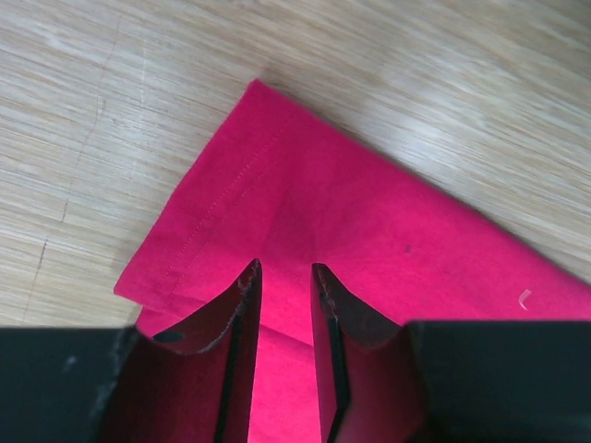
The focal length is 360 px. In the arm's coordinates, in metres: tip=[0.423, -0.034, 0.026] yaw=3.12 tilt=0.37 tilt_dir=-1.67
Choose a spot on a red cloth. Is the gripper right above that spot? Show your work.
Red cloth: at (282, 191)
Spot straight below the gripper: (287, 256)
Offset right in the image: about -0.002 m
Offset up in the image: about 0.031 m
Image right, in the arm's axes = (cos(yaw), sin(yaw)) = (cos(3.12), sin(3.12)) = (-1.000, 0.022)
Image up, in the arm's axes = (-sin(yaw), cos(yaw)) = (-0.022, -1.000)
Move = offset right * image right + offset up * image up = -0.002 * (-1.000, 0.022) + 0.031 * (-0.022, -1.000) = (0.001, -0.031) m
Target = tip + move = (0.423, -0.034) + (0.001, -0.031) = (0.424, -0.065) m
Distance to move = sqrt(0.001^2 + (-0.031)^2) = 0.031 m
Lined up (within 0.02 m)? 0.031 >= 0.02, so no
